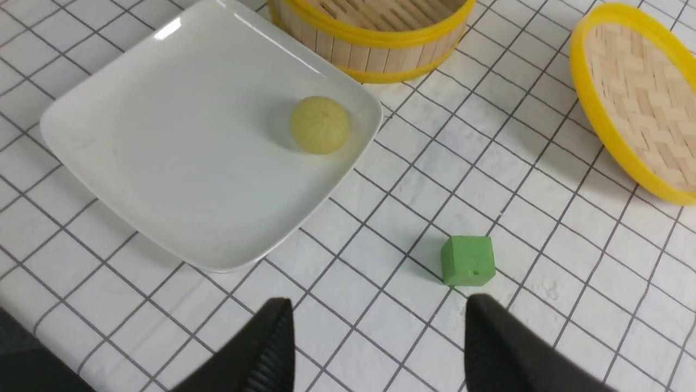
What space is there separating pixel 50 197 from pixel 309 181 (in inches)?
8.61

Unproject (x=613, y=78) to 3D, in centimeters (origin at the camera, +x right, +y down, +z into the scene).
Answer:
(26.2, -13.0, 51.0)

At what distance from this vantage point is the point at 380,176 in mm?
468

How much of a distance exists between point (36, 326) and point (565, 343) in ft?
1.369

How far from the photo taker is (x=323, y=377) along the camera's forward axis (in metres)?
0.380

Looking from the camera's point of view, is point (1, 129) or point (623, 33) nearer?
point (1, 129)

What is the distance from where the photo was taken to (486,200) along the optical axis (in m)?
0.469

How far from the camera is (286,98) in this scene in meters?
0.488

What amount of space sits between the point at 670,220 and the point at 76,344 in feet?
1.746

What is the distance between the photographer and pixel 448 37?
49.8 centimetres

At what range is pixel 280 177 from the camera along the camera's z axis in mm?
449

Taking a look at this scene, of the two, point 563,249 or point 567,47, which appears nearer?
point 563,249

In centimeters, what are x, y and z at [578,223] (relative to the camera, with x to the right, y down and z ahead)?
(20.8, 1.7, 46.9)

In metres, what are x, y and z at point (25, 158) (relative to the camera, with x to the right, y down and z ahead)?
(-0.291, -0.041, 0.433)

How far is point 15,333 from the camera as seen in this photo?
36.7 centimetres

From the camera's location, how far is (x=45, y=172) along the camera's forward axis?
0.429 metres

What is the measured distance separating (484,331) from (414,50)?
42.4cm

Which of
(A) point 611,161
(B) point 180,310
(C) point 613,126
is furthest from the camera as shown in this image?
(A) point 611,161

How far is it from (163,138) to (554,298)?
14.85 inches

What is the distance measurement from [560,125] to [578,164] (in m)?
0.048

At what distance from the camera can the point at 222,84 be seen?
0.488 m

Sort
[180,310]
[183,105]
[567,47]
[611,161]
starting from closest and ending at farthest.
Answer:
[180,310] → [183,105] → [611,161] → [567,47]

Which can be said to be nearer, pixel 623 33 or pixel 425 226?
pixel 425 226
